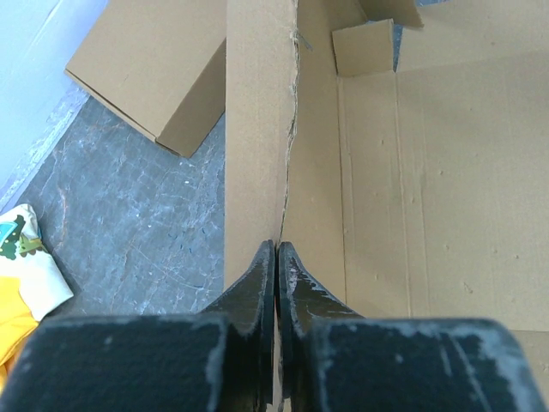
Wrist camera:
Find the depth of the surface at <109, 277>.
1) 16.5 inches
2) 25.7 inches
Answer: 1
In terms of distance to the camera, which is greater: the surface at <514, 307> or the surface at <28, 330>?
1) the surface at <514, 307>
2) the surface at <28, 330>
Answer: 2
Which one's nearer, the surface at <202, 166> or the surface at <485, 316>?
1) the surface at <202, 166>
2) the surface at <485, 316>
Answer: 2
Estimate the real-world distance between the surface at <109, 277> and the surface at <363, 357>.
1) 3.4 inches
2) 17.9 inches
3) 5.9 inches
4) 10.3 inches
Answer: 2
